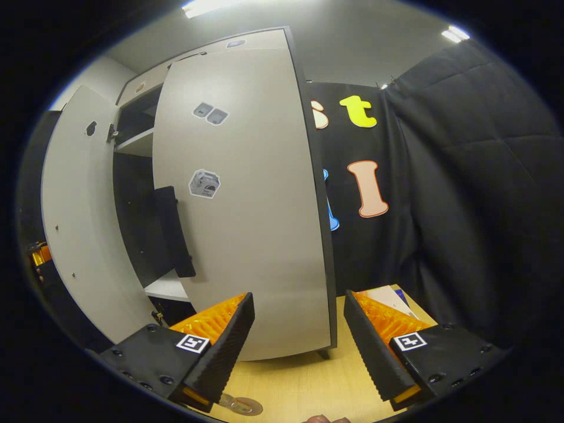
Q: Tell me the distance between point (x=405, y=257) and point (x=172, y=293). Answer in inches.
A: about 46.9 inches
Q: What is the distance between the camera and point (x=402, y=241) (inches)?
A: about 38.4 inches
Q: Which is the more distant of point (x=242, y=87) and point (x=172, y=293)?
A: point (x=172, y=293)
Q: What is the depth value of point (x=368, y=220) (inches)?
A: about 37.2 inches
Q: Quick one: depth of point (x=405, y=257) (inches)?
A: about 38.3 inches
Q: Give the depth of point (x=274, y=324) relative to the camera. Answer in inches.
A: about 13.3 inches
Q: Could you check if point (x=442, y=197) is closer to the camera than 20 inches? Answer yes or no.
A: no
